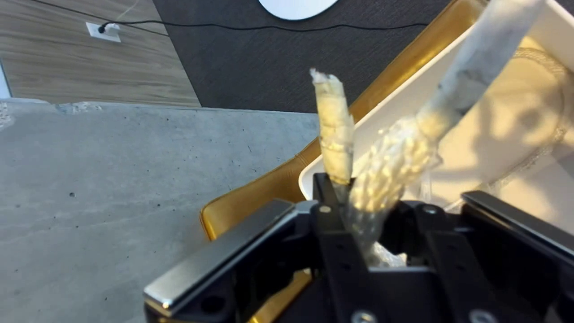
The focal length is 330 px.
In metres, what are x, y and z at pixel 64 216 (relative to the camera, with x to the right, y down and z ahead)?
(-0.337, 0.084, 0.500)

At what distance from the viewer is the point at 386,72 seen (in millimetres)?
587

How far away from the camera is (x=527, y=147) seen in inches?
19.26

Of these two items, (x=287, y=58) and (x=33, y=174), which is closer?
(x=33, y=174)

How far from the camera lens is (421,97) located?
469 mm

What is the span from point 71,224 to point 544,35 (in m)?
0.710

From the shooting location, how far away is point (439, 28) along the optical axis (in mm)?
539

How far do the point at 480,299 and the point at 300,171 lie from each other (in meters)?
0.583

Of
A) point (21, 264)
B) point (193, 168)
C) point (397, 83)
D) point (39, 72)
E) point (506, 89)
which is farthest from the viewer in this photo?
point (39, 72)

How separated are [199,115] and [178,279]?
0.788 m

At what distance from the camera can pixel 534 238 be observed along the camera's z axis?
0.104 metres

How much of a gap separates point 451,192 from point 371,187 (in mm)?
473

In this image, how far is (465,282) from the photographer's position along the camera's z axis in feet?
0.263

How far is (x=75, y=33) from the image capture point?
142.0 cm

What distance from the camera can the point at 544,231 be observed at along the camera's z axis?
0.344 ft

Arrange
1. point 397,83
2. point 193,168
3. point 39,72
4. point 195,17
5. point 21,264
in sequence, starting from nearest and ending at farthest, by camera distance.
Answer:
point 21,264
point 397,83
point 193,168
point 39,72
point 195,17

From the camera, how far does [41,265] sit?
0.451 meters

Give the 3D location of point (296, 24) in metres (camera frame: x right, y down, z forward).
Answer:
(0.048, -0.631, 1.513)

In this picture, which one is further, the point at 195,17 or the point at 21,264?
the point at 195,17

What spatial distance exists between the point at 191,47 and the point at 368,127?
165.1cm

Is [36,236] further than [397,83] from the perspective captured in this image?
No

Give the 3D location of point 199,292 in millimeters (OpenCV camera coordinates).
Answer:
(-22, 34, 85)

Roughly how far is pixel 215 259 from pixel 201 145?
719mm
